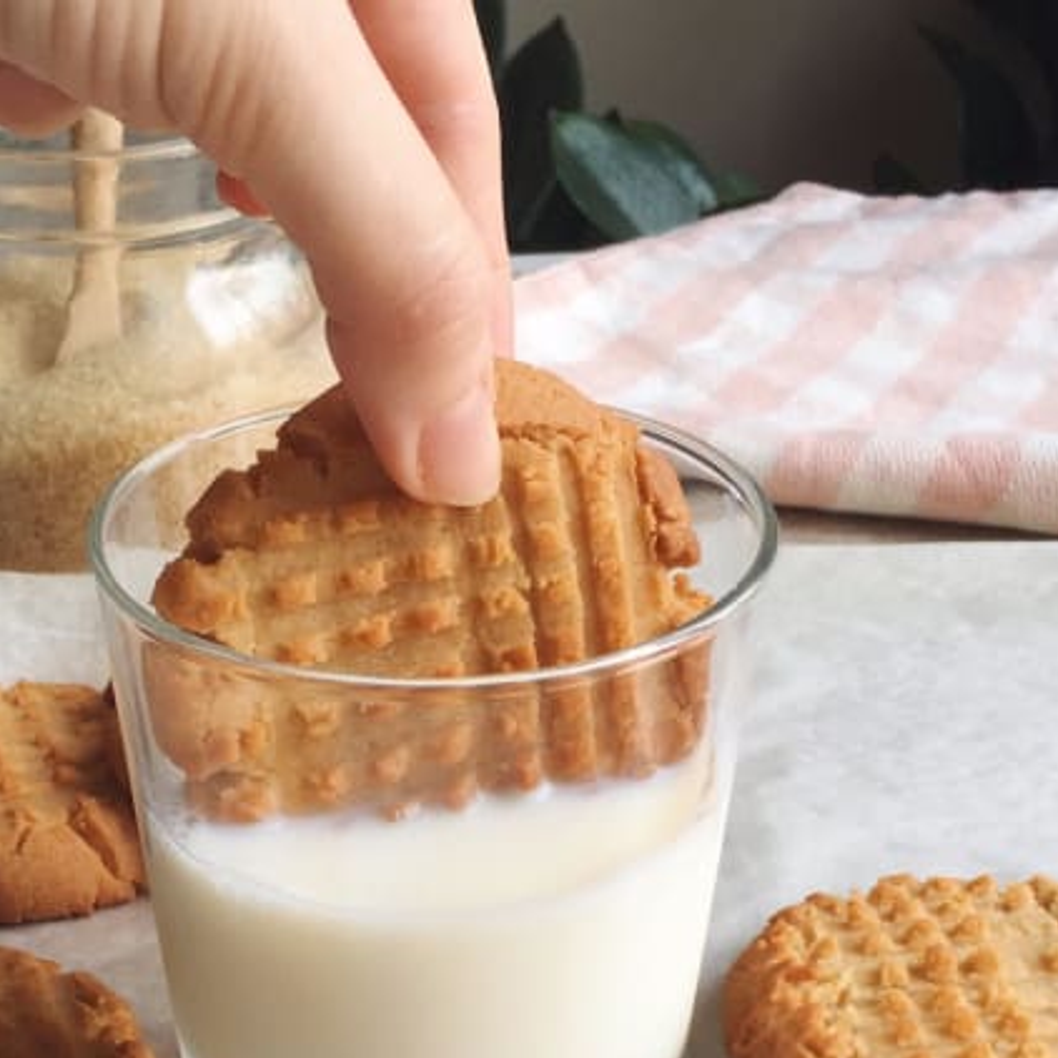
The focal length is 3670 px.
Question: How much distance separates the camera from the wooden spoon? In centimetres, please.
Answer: 59.7 cm

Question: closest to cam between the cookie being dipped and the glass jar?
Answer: the cookie being dipped

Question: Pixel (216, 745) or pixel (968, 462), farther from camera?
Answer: pixel (968, 462)

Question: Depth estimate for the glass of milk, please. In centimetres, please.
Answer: 42.2 cm

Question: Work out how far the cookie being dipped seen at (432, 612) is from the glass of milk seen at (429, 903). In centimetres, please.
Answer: 3.4 cm

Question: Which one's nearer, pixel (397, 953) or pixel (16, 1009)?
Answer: pixel (397, 953)

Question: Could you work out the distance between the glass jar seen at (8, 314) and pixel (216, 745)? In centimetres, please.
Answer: 20.9 cm

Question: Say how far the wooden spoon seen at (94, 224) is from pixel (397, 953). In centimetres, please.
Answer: 21.6 cm

